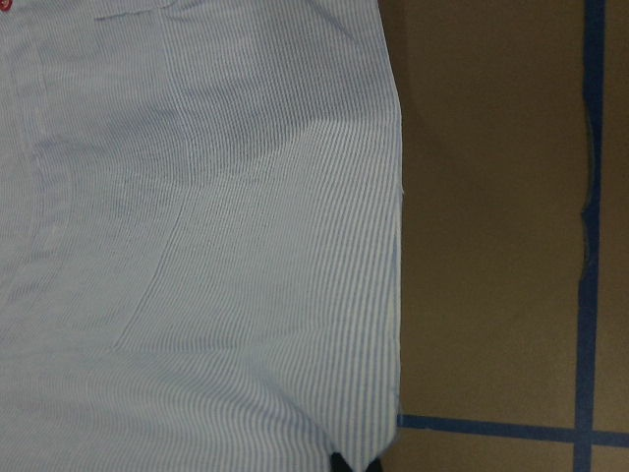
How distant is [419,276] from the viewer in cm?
28.8

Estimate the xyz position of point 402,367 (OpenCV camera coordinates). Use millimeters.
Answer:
(58, 89, 304)

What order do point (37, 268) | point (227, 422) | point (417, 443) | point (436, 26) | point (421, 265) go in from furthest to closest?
point (37, 268), point (417, 443), point (421, 265), point (436, 26), point (227, 422)

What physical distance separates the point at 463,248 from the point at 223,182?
163mm

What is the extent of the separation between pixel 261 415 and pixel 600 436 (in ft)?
0.693

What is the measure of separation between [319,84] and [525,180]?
0.133 metres

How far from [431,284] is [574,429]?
124 millimetres

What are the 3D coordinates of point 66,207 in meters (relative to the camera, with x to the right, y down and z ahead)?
(-0.194, -0.021, 0.353)

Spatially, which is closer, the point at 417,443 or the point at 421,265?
the point at 421,265

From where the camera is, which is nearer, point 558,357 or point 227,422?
point 227,422

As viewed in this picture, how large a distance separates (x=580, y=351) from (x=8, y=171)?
1.413 ft

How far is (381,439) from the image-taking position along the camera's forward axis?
0.159 metres

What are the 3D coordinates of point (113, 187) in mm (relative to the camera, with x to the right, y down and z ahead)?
(-150, -35, 337)

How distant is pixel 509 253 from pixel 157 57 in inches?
10.13

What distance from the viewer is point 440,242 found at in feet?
0.917

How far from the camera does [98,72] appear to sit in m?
0.319

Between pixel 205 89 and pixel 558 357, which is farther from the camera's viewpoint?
pixel 205 89

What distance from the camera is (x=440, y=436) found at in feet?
1.007

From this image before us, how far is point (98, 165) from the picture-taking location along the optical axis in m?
0.336

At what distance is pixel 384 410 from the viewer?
0.544 feet

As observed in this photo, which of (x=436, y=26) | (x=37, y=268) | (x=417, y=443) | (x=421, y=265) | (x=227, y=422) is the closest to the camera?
(x=227, y=422)

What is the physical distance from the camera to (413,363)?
301 mm

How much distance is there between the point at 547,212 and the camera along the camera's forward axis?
25.8 cm
